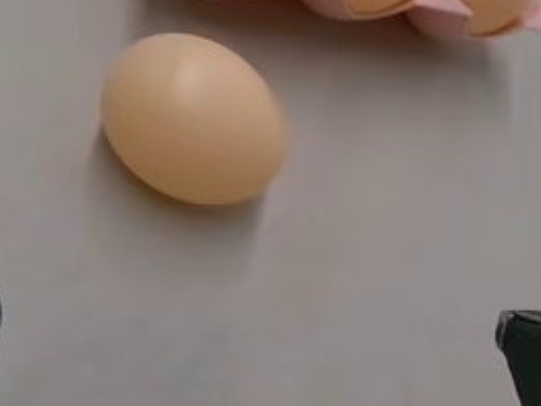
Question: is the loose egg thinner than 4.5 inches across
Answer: yes

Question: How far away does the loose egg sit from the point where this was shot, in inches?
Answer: Maybe 7.5 inches.

